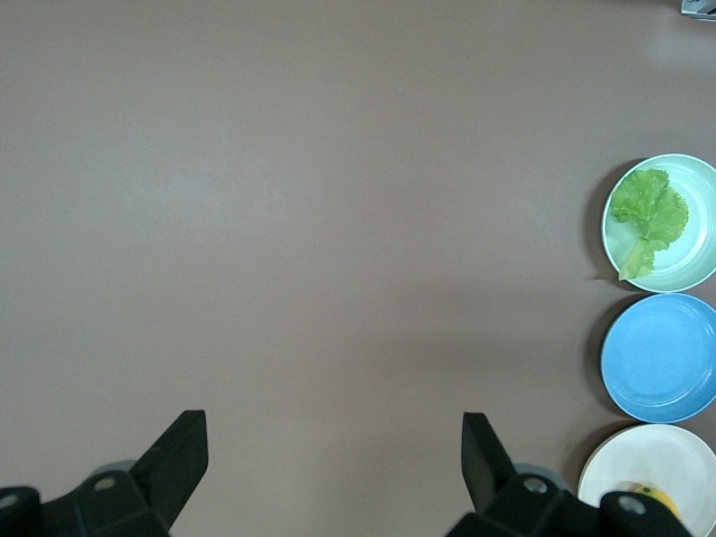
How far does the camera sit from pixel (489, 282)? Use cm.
Around 64.1 cm
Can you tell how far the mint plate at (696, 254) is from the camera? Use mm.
Around 639 mm
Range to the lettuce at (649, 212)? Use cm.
Around 61.8 cm
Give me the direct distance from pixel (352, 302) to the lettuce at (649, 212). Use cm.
Around 44.6 cm
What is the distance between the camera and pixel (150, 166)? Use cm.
Around 60.5 cm
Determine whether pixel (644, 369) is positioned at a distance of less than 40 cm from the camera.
No
